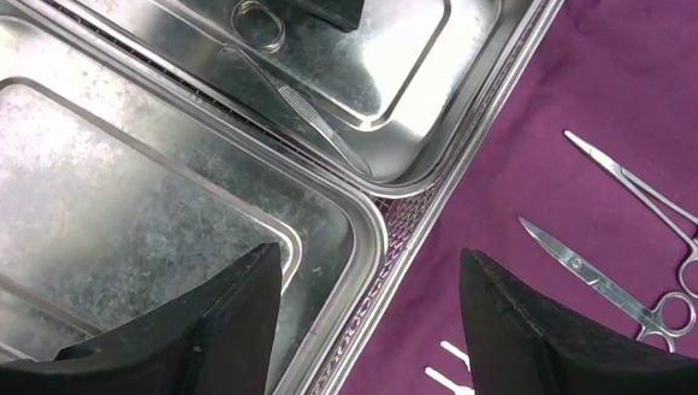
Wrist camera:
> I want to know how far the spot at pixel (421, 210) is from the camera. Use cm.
23.2
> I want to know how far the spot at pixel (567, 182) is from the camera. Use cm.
30.7
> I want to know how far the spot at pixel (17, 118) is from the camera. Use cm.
26.6
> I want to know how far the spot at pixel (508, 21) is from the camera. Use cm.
28.0
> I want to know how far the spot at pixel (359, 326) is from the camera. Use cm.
22.7
